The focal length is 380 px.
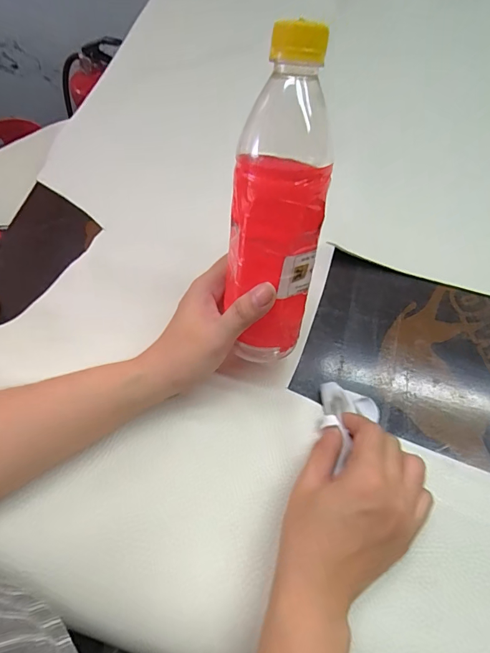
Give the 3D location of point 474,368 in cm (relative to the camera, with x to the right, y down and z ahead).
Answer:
(20.3, 3.7, 34.1)

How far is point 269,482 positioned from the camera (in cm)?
30.8

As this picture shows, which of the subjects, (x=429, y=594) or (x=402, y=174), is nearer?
(x=429, y=594)

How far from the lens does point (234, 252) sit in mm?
269

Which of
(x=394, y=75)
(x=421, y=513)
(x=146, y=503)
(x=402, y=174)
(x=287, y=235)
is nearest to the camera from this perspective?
(x=287, y=235)

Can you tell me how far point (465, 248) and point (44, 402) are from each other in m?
1.121

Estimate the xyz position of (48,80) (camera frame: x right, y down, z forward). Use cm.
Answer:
(-58.1, -72.7, 113.6)

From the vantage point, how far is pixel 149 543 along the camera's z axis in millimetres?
289

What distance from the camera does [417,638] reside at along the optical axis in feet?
0.859

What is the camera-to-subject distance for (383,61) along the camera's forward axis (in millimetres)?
738

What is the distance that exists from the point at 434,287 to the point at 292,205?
0.711 feet

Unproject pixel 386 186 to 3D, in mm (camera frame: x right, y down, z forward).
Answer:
(356, -353, 969)

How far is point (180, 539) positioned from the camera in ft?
0.956

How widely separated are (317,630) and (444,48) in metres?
0.949

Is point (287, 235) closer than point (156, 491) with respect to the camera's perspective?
Yes

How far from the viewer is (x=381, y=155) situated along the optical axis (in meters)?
0.951

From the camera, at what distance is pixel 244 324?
0.268 meters

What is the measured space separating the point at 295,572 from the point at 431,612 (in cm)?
11.7

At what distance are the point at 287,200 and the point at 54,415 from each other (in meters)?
0.226

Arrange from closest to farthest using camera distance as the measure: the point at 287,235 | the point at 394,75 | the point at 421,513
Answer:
the point at 287,235, the point at 421,513, the point at 394,75

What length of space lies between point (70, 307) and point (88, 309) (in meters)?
0.017

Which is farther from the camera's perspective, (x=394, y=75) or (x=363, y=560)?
(x=394, y=75)

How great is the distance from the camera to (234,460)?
0.314m
